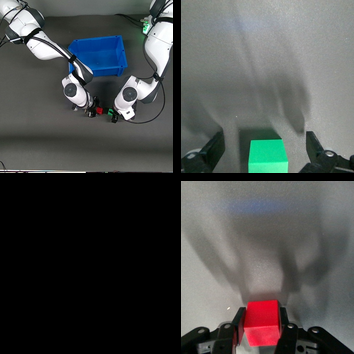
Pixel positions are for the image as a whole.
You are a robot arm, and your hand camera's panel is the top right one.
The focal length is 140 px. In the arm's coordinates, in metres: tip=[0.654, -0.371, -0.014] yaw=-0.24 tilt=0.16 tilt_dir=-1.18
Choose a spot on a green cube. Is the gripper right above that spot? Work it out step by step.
Green cube: at (268, 156)
Spot straight below the gripper: (265, 140)
Offset right in the image ≈ 0.001 m
Offset up in the image ≈ 0.010 m (measured in the arm's xy plane; from this camera angle, the point appears below the landing spot)
Image right, in the arm's axes = (cos(yaw), sin(yaw)) = (cos(-0.24), sin(-0.24)) = (0.971, -0.238)
Image up, in the arm's axes = (-sin(yaw), cos(yaw)) = (0.238, 0.971)
Move = offset right × image right + offset up × image up = 0.001 × (0.971, -0.238) + 0.010 × (0.238, 0.971) = (0.003, 0.009) m
Target = tip + move = (0.654, -0.371) + (0.003, 0.009) = (0.657, -0.362) m
Length of the move = √(0.003² + 0.009²) = 0.009 m
Lined up (within 0.02 m)? 0.009 < 0.02, so yes
